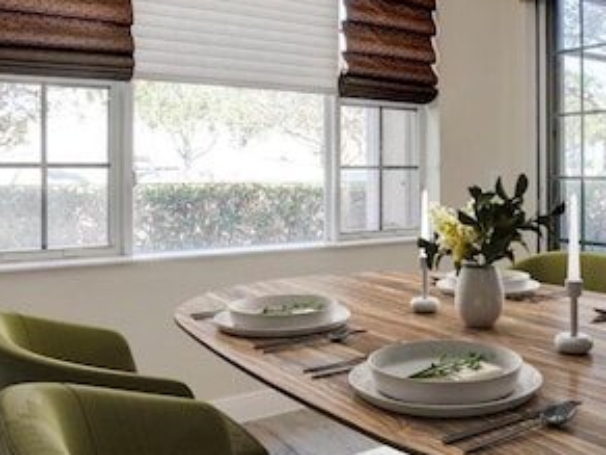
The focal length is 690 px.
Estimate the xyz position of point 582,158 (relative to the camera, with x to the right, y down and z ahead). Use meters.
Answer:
(1.61, -0.39, 3.76)

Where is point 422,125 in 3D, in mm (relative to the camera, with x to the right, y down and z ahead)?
(698, -593, 3926)

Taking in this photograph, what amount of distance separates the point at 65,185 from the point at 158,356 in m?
0.82

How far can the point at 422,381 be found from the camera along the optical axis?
107cm

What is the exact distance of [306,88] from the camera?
3.43 meters

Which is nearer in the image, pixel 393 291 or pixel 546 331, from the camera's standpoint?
pixel 546 331

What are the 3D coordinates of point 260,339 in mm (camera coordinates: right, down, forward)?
(-86, 246, 1587)

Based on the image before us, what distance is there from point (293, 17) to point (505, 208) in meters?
2.19

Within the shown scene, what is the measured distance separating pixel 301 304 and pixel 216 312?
236mm

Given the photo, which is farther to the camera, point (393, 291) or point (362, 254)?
point (362, 254)

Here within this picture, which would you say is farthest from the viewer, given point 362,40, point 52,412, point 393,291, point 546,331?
point 362,40

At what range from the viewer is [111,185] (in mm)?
3099

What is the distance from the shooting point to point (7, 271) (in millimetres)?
2835

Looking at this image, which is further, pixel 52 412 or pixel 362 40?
pixel 362 40

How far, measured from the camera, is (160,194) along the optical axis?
10.6 ft

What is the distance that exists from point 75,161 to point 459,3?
88.5 inches

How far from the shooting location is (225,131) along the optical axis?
3354mm

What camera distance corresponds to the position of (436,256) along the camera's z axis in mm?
1663

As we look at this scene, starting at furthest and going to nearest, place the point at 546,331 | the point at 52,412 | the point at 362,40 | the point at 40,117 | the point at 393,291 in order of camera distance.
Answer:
the point at 362,40 → the point at 40,117 → the point at 393,291 → the point at 546,331 → the point at 52,412

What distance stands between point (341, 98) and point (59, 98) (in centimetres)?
133

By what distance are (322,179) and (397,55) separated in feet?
2.58

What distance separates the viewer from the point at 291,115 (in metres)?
3.51

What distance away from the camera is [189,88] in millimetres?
3253
